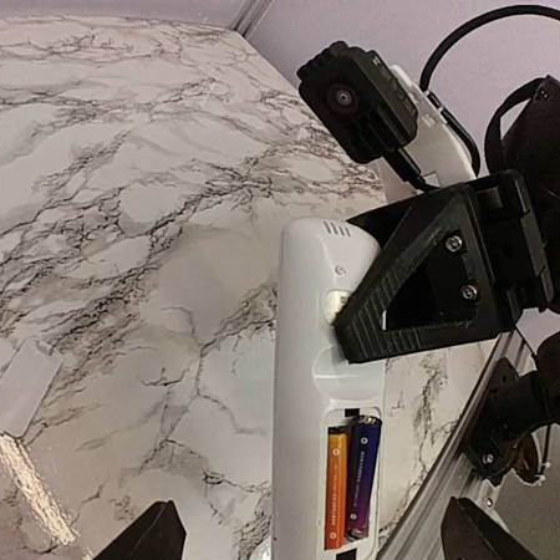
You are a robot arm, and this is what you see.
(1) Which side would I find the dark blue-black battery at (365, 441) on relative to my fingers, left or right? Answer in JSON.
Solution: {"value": "right"}
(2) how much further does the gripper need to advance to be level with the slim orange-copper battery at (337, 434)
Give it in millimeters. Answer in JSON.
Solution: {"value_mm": 43}
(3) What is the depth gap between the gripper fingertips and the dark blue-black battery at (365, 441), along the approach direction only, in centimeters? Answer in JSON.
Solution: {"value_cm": 4.6}
